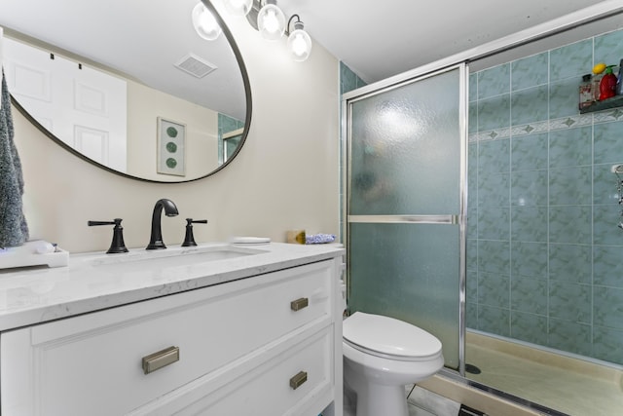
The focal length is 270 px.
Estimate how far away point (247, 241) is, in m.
1.142
